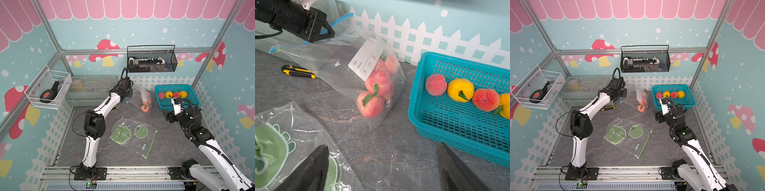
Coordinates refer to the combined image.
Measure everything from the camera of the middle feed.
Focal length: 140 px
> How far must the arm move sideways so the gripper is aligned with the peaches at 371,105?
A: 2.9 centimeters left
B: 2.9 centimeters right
A
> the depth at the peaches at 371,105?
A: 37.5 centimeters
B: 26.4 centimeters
A
